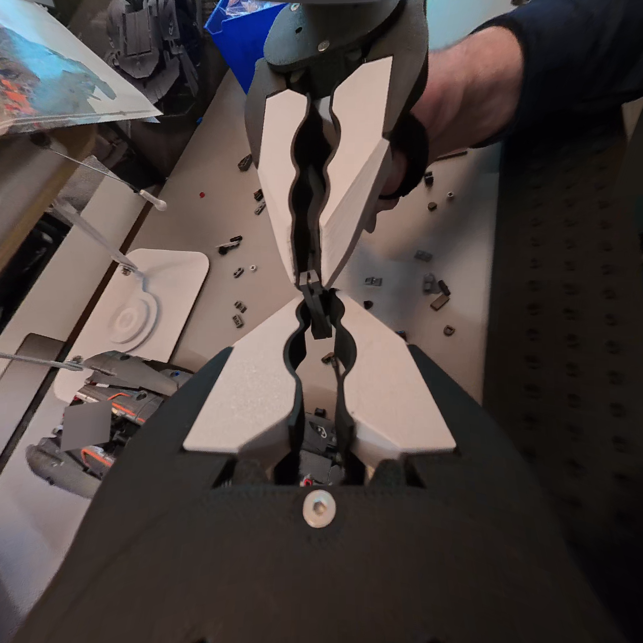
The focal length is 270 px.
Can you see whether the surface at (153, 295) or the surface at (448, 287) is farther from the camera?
the surface at (153, 295)
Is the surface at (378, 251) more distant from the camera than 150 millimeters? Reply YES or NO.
YES
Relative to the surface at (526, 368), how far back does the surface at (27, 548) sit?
~79 millimeters
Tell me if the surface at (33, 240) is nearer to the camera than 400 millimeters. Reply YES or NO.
NO
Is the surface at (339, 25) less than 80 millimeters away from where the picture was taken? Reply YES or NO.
NO
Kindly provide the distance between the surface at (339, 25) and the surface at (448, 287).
~205 millimeters
